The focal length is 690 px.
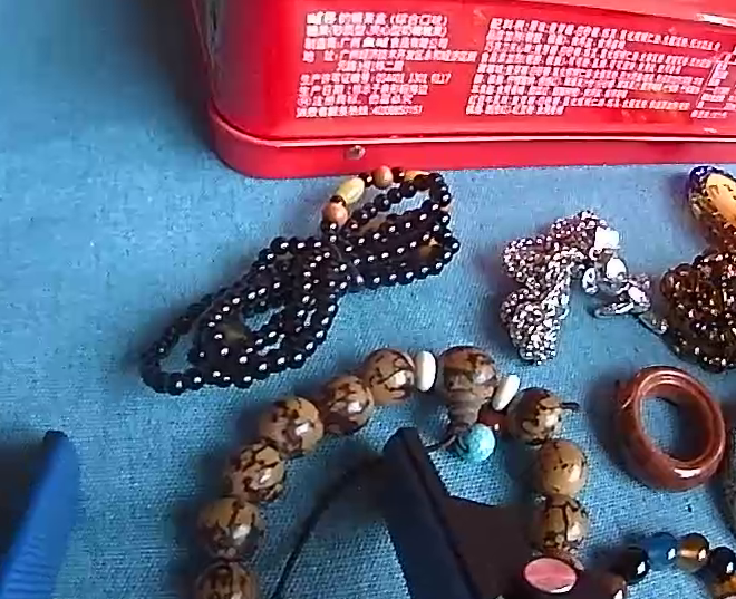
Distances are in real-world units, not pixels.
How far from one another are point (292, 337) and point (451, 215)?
66 mm

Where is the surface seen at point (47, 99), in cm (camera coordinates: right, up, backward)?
(-9.1, 5.8, -17.6)

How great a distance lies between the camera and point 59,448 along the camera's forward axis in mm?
105

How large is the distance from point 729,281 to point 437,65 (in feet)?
0.308

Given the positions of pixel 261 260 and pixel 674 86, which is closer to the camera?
pixel 261 260

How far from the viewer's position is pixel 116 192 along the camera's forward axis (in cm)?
15.9

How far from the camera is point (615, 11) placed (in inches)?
6.07

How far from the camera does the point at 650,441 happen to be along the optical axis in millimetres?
135

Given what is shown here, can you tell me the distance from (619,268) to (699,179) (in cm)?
6.5

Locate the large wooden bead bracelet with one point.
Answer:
[375, 514]

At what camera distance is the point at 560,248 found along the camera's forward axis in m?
0.159

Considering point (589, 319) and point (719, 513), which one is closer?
point (719, 513)

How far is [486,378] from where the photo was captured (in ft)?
0.437

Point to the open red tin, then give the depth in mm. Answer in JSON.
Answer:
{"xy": [509, 1], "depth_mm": 145}

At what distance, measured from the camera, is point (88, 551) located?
0.108 metres

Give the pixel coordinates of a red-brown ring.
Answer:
[670, 427]

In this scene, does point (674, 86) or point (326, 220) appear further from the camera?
point (674, 86)

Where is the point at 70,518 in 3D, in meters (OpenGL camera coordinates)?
(-0.049, -0.038, -0.105)

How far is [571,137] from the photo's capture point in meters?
0.185

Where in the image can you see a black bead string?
(308, 280)

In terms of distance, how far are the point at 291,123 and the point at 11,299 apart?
76 millimetres
